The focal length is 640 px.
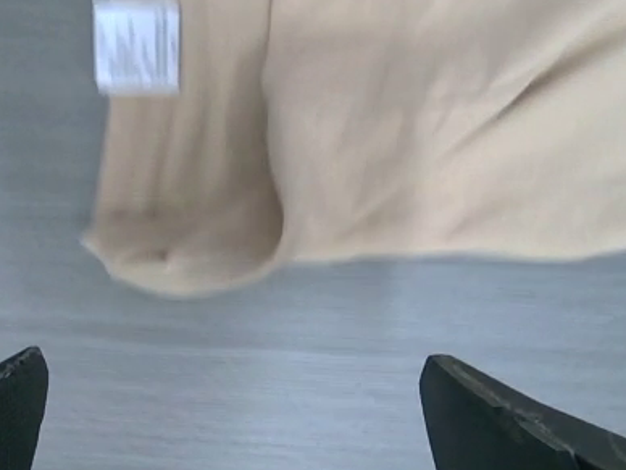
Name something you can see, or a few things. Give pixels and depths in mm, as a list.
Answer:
- small white neck label (136, 42): 250 mm
- tan t-shirt (463, 94): 263 mm

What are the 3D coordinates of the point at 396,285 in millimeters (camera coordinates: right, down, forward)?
(35, 21, 271)

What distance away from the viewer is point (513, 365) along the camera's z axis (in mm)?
279

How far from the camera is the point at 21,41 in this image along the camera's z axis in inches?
9.71

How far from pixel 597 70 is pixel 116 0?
19.1cm

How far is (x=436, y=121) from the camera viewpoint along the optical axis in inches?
10.36

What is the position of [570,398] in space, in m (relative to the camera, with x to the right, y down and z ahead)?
(0.112, 0.072, 0.283)

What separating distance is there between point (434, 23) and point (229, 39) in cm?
8.0

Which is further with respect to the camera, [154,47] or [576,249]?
[576,249]

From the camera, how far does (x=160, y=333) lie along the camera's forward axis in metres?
0.265

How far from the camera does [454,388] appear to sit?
0.132 metres

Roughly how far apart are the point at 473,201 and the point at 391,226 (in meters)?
0.035

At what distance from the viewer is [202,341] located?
0.267m

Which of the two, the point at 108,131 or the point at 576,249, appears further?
the point at 576,249

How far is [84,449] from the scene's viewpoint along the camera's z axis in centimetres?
26.9

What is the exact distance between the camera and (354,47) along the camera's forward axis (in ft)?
0.844

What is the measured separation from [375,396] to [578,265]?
10.1cm
